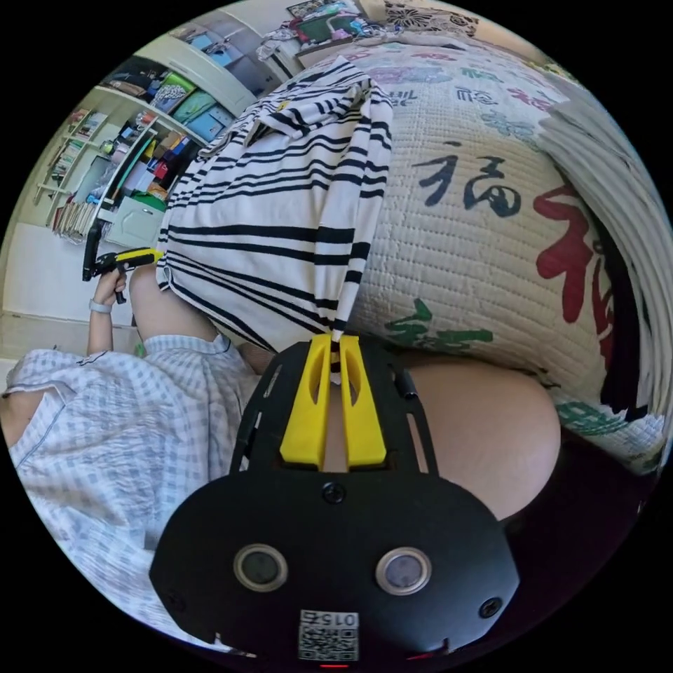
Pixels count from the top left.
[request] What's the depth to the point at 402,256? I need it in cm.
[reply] ~15.0 centimeters
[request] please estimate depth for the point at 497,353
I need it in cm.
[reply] ~15.2 centimeters
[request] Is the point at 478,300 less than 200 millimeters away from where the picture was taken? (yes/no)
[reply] yes
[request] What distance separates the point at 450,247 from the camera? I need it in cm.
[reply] ~13.0 centimeters
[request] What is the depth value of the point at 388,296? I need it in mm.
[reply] ~176 millimeters
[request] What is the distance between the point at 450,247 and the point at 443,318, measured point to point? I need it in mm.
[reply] ~61 millimeters
